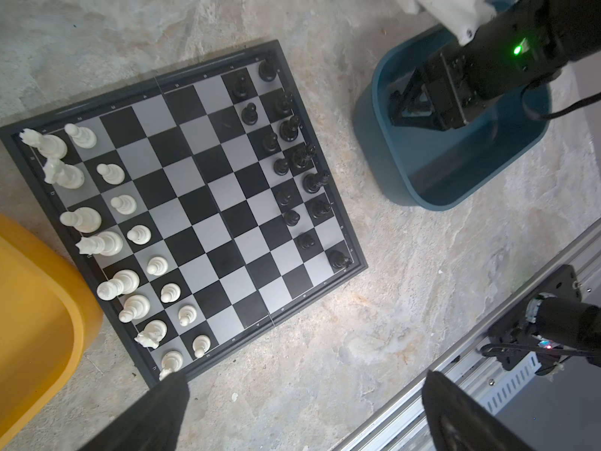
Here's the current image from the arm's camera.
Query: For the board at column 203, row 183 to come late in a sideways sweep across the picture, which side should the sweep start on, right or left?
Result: right
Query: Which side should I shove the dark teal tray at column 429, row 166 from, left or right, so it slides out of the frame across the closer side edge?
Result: left
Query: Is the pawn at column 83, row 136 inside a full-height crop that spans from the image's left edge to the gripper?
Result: yes
